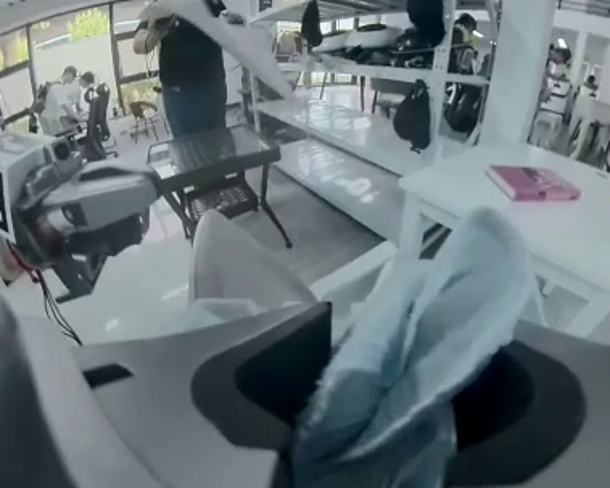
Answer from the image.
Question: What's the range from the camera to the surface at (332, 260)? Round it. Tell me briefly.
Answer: That's 1.5 m.

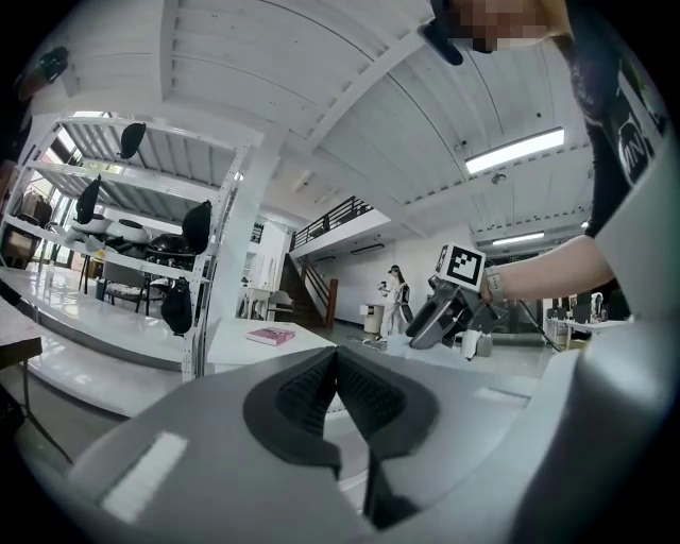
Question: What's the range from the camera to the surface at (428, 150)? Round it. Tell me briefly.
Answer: That's 1.6 m.

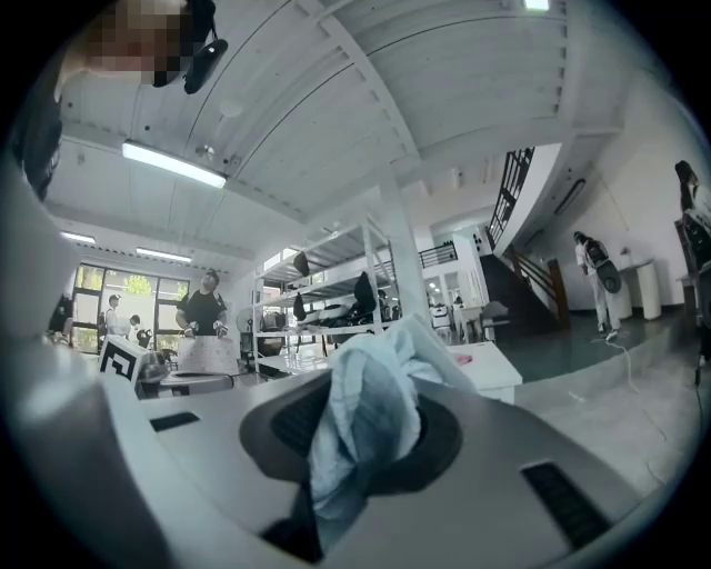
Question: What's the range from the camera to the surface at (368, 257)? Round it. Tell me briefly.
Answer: That's 1.2 m.

